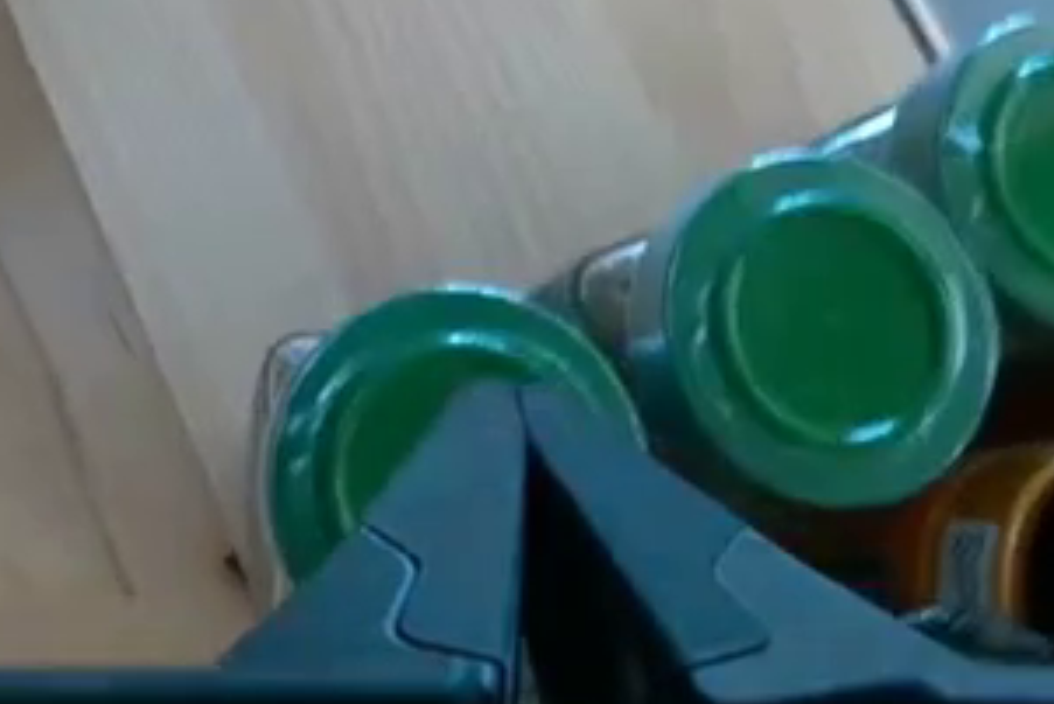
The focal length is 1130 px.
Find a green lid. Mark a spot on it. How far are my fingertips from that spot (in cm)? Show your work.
Where the fingertips would meet: at (519, 426), depth ≈ 10.9 cm
Green lid: at (814, 288), depth ≈ 14.0 cm
Forward = object depth - fingertip depth = 14.0 - 10.9 = 3.1 cm
Right of the fingertips ≈ 4.0 cm
Down from the fingertips ≈ -1.2 cm
Straight-line distance = sqrt(forward^2 + right^2 + down^2) = sqrt(3.1^2 + 4.0^2 + (-1.2)^2) = 5.2 cm
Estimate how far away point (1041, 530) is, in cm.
15.4
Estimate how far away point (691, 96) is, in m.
0.263
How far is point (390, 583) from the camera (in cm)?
6.6
